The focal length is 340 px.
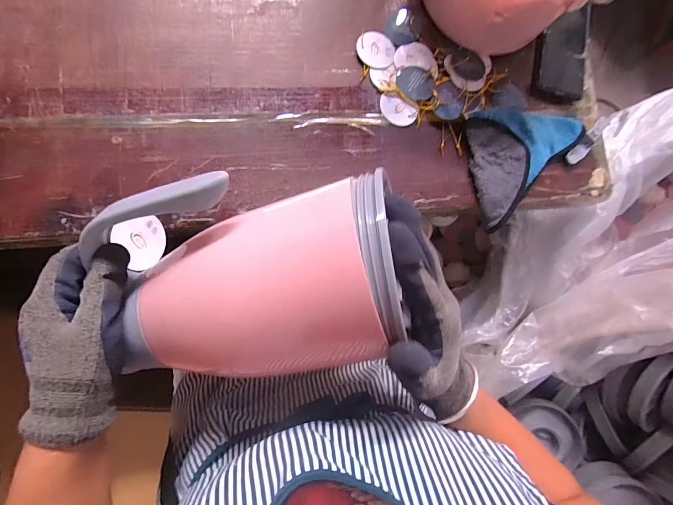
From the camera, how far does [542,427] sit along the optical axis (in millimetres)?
615

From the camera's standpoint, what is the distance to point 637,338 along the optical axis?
46.0 cm

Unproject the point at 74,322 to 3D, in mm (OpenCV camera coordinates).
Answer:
(-184, 49, 237)

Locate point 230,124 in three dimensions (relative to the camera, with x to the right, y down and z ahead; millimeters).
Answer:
(-129, -155, 409)

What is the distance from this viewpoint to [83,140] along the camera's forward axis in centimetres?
38.1

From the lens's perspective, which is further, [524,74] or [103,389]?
[524,74]

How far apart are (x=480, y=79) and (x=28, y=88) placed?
21.56 inches

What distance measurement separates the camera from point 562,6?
1.257 feet

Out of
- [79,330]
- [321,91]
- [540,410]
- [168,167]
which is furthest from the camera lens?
[540,410]

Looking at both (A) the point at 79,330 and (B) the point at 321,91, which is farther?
(B) the point at 321,91

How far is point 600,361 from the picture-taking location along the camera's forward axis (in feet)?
1.699

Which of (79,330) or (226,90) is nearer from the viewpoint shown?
(79,330)

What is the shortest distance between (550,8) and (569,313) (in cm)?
42.6

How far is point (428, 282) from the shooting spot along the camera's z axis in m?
0.232

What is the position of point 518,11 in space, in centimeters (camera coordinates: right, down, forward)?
(20.7, -27.5, 38.5)

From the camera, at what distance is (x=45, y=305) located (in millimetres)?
238

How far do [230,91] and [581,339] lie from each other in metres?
0.620

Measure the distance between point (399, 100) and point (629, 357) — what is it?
50.1 centimetres

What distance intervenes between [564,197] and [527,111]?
0.132m

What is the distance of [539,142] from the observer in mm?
464

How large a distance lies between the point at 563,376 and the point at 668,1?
163.6cm

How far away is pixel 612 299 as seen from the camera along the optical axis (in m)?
0.480

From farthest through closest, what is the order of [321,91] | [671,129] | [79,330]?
[671,129] → [321,91] → [79,330]
